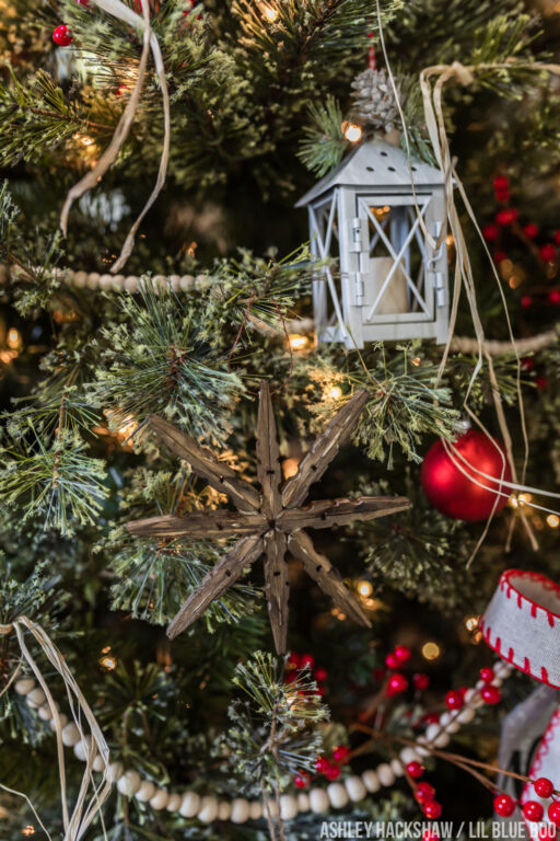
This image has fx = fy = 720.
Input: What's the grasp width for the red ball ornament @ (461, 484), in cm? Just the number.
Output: 6.1
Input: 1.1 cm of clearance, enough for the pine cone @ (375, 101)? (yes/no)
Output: No.
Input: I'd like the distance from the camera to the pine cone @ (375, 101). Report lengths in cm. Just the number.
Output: 43.9
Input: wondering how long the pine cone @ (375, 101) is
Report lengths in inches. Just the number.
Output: 1.6
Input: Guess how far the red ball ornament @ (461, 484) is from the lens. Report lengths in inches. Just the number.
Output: 18.8
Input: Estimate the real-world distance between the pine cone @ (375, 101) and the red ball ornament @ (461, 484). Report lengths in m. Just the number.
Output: 0.246
